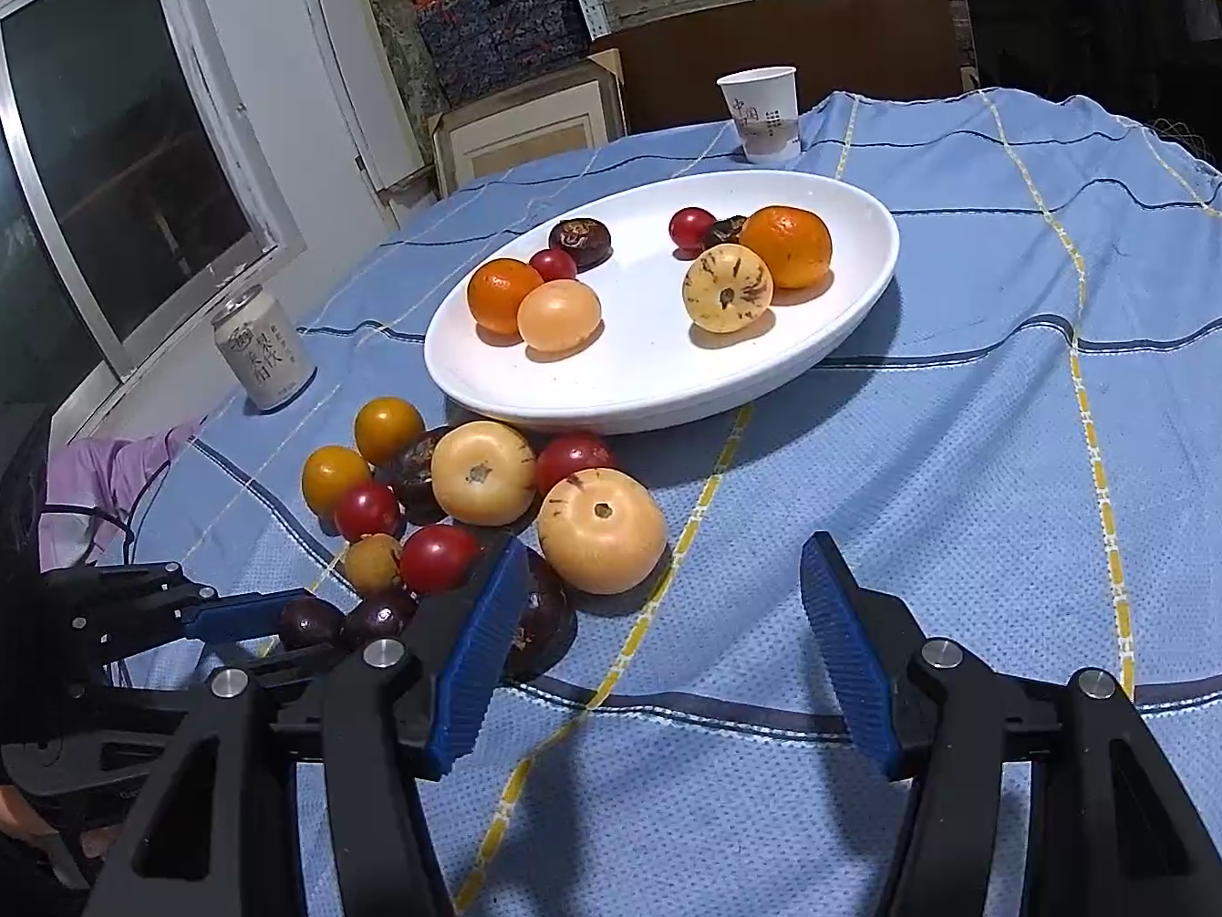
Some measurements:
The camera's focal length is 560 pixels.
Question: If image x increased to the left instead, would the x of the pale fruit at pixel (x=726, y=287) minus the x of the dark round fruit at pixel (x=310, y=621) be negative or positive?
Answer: negative

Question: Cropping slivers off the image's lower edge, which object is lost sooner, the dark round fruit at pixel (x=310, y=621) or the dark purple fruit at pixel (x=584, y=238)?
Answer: the dark round fruit

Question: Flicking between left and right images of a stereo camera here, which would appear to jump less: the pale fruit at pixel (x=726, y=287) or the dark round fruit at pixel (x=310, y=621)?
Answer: the pale fruit

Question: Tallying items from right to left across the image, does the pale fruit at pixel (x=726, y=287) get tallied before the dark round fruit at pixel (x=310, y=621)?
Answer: yes

